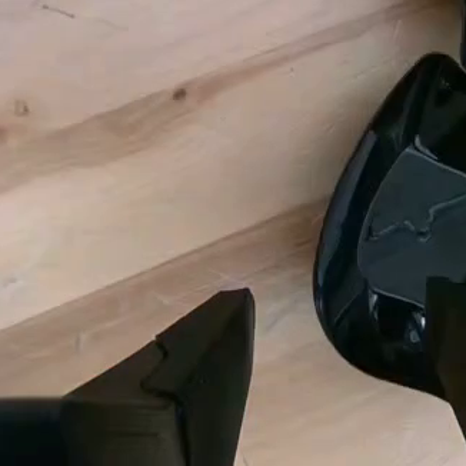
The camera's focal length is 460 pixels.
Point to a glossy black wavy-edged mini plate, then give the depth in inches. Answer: (446, 223), 6 inches
